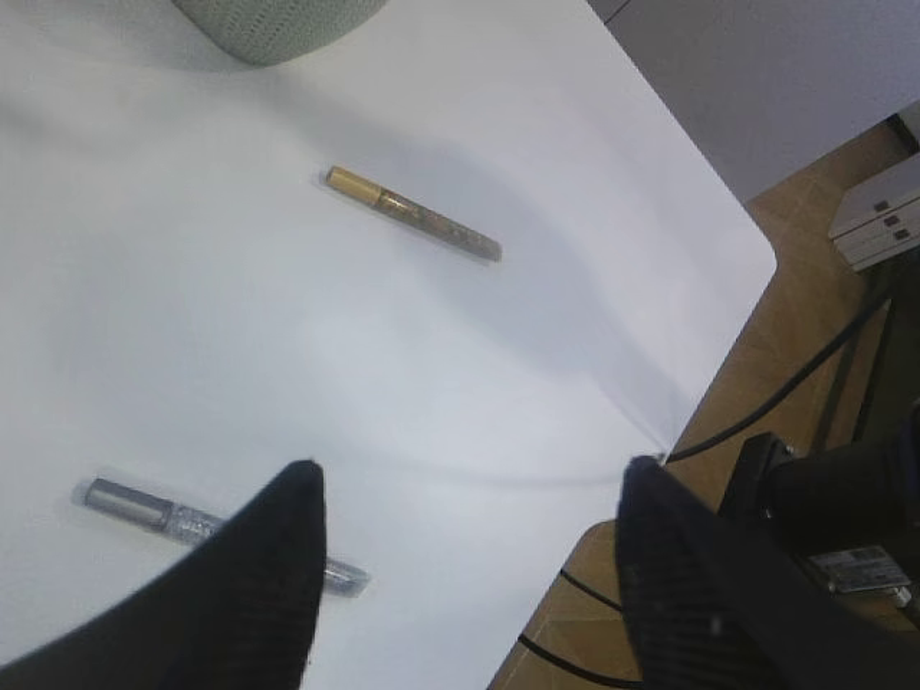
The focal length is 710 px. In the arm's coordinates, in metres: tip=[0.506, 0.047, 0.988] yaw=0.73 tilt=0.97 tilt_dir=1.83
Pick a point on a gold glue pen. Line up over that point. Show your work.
Gold glue pen: pixel (413, 214)
Where the gripper would land: (160, 601)
Error right in the picture: about 0.106 m
Error up in the picture: about 0.229 m
Picture right, in the arm's axes = (cos(yaw), sin(yaw)) = (cos(0.73), sin(0.73)) = (0.745, 0.667)
Picture up, in the arm's axes = (-sin(yaw), cos(yaw)) = (-0.667, 0.745)
Move = error right * picture right + error up * picture up = 0.106 * (0.745, 0.667) + 0.229 * (-0.667, 0.745) = (-0.074, 0.241) m
New position = tip + move = (0.506, 0.047) + (-0.074, 0.241) = (0.432, 0.288) m
Length of the move = sqrt((-0.074)^2 + 0.241^2) = 0.252 m
Lined up to begin with (within 0.02 m)? 0.252 >= 0.02, so no
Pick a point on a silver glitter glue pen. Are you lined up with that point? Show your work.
Silver glitter glue pen: pixel (160, 512)
Where the gripper would land: (160, 601)
Error right in the picture: about -0.008 m
Error up in the picture: about 0.033 m
Picture right, in the arm's axes = (cos(yaw), sin(yaw)) = (cos(0.73), sin(0.73)) = (0.745, 0.667)
Picture up, in the arm's axes = (-sin(yaw), cos(yaw)) = (-0.667, 0.745)
Move = error right * picture right + error up * picture up = -0.008 * (0.745, 0.667) + 0.033 * (-0.667, 0.745) = (-0.028, 0.019) m
New position = tip + move = (0.506, 0.047) + (-0.028, 0.019) = (0.478, 0.066) m
Length of the move = sqrt((-0.028)^2 + 0.019^2) = 0.034 m
Lined up (within 0.02 m)? 0.034 >= 0.02, so no
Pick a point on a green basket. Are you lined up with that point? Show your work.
Green basket: pixel (275, 22)
Where the gripper would land: (160, 601)
Error right in the picture: about -0.004 m
Error up in the picture: about 0.292 m
Picture right, in the arm's axes = (cos(yaw), sin(yaw)) = (cos(0.73), sin(0.73)) = (0.745, 0.667)
Picture up, in the arm's axes = (-sin(yaw), cos(yaw)) = (-0.667, 0.745)
Move = error right * picture right + error up * picture up = -0.004 * (0.745, 0.667) + 0.292 * (-0.667, 0.745) = (-0.198, 0.215) m
New position = tip + move = (0.506, 0.047) + (-0.198, 0.215) = (0.308, 0.262) m
Length of the move = sqrt((-0.198)^2 + 0.215^2) = 0.292 m
Lined up (within 0.02 m)? 0.292 >= 0.02, so no
